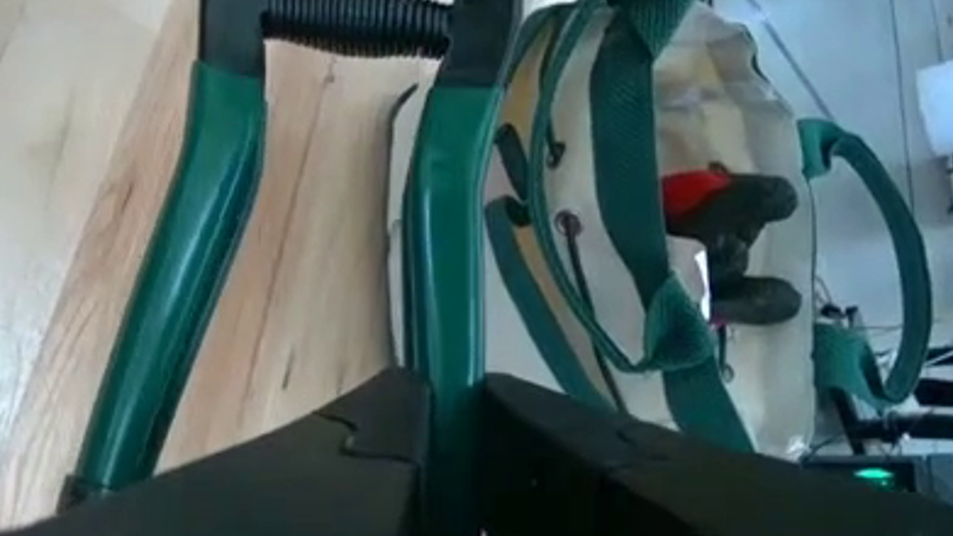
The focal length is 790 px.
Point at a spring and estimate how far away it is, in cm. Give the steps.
Pixel: (344, 20)
Opposite edges: (270, 11), (447, 28)
Size in the image = √((447 - 270)² + (28 - 11)²) = 178 px
True size ≈ 2.3 cm
Distance from the camera = focal length × true size / size in the image = 790 × 2.3 / 178 = 10.2 cm
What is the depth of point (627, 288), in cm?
24.7
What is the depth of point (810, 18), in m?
3.879
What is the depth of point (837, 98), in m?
3.987
